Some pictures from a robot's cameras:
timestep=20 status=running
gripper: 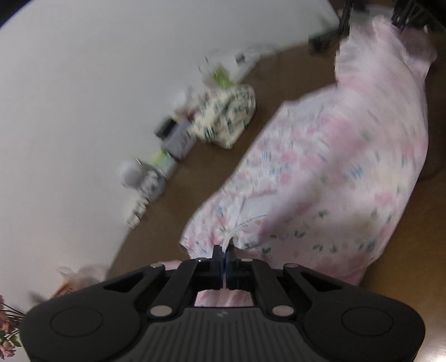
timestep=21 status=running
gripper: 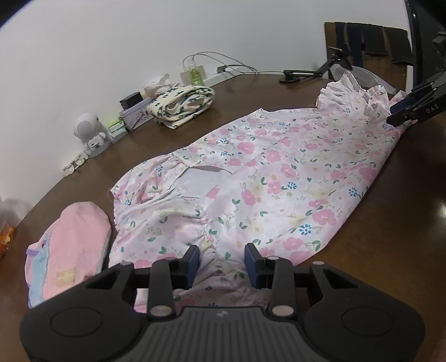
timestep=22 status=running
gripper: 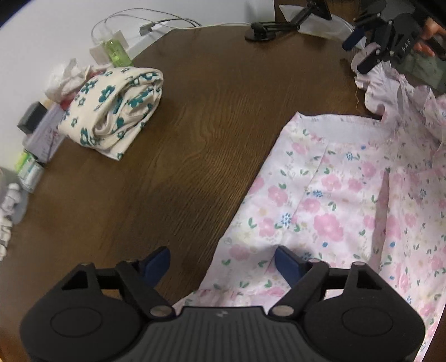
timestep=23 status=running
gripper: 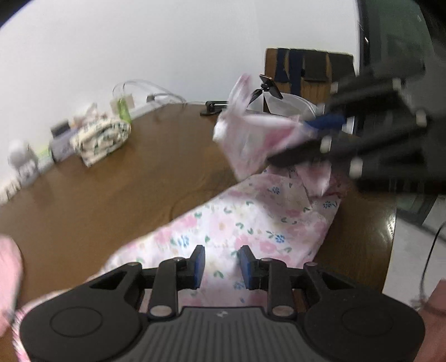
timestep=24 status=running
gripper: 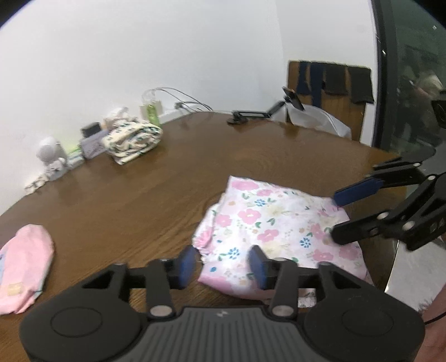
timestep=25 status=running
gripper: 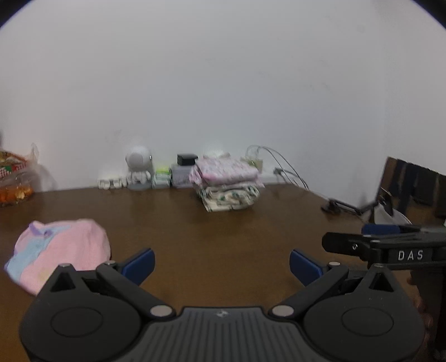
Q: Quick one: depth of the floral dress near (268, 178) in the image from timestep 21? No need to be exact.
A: 19 centimetres.
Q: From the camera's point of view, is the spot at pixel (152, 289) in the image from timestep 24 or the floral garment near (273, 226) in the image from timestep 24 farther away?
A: The floral garment near (273, 226) in the image from timestep 24.
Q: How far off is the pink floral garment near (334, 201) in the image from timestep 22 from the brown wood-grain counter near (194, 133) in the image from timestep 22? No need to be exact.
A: 16 centimetres.
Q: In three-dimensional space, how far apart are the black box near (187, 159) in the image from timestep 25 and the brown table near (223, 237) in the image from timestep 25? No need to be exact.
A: 35 centimetres.
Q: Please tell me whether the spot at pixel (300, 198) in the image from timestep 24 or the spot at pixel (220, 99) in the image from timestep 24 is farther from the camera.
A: The spot at pixel (220, 99) in the image from timestep 24.
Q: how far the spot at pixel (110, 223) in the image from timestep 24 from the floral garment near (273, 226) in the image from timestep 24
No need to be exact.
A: 23 centimetres.
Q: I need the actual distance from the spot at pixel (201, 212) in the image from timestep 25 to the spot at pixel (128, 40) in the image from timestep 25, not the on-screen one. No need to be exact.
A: 62 centimetres.
